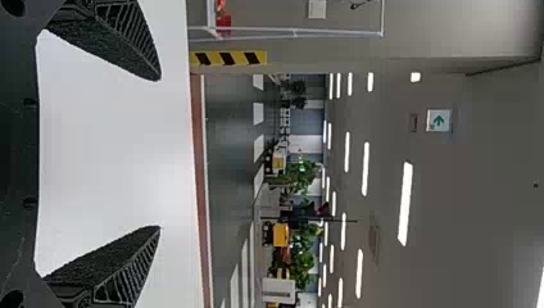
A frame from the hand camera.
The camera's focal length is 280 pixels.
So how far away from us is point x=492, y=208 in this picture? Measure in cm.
about 241.0 cm
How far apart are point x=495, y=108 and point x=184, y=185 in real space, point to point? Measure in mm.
about 2787 mm
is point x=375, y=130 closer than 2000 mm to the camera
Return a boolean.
false
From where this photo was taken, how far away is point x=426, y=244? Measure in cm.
about 360.4 cm
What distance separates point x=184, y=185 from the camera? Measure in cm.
about 56.2 cm
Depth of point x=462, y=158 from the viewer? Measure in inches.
about 111.5 in
